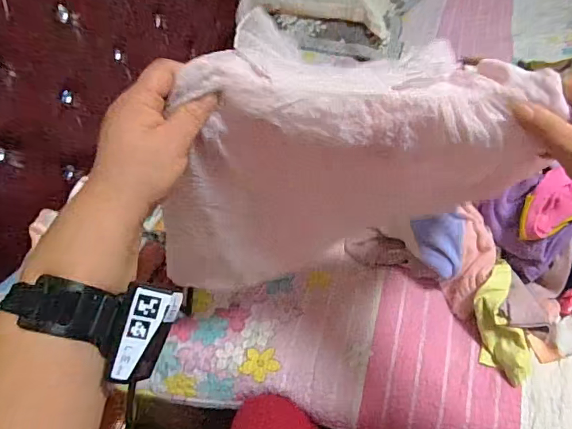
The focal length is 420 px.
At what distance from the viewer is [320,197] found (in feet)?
2.610

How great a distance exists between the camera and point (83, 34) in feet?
3.146

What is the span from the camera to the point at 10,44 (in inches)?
33.39

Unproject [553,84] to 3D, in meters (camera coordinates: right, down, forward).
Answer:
(0.202, -0.098, 0.292)

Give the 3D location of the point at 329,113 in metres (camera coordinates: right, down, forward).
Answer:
(0.039, -0.081, 0.349)

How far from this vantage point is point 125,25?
105.9 cm

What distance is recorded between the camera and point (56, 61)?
0.924 m

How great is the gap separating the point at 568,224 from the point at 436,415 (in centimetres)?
35.3

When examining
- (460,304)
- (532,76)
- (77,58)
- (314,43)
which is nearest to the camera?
(532,76)

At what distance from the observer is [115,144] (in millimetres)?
341

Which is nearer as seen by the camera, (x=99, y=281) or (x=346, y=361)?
(x=99, y=281)

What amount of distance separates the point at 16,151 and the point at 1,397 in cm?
70.5

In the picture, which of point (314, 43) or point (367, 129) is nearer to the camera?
point (367, 129)

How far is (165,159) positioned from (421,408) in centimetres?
50.4

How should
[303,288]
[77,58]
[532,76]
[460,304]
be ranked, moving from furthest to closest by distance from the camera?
[77,58]
[303,288]
[460,304]
[532,76]

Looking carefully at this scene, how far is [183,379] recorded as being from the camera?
2.328 feet

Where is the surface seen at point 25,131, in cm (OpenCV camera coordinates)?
(-45.9, -14.5, 89.4)

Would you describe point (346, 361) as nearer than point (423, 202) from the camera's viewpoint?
Yes

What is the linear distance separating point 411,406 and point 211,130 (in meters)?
0.488

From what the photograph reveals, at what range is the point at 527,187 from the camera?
0.604m

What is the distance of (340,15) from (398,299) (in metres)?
0.952

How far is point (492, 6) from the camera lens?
143.1cm

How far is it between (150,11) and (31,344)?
101.1 cm
